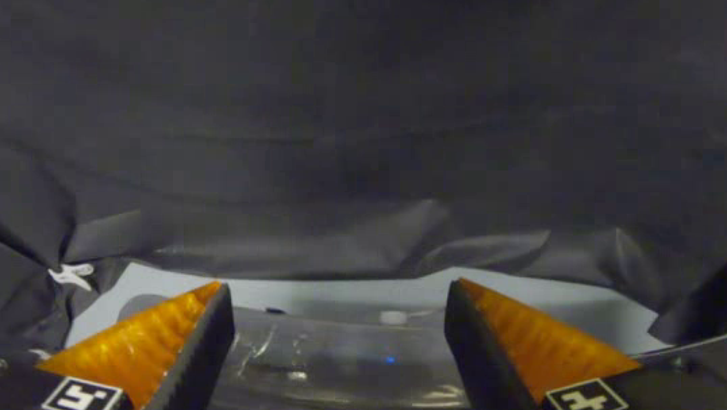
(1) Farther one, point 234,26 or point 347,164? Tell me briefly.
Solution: Between point 347,164 and point 234,26, the one that lies farther from the camera is point 347,164.
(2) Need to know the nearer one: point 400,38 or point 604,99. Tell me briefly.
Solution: Between point 400,38 and point 604,99, the one closer to the camera is point 400,38.
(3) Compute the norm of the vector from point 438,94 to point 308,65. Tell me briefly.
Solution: The Euclidean distance from point 438,94 to point 308,65 measures 5.4 inches.
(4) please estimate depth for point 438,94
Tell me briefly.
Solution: The estimated depth of point 438,94 from the camera is 16.9 inches.
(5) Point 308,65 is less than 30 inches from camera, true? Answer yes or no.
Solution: Yes
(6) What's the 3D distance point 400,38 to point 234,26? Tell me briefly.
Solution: Going straight from point 400,38 to point 234,26 covers 6.0 inches.
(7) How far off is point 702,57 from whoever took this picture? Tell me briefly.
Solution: From the viewpoint of this photo, point 702,57 is 14.0 inches away.
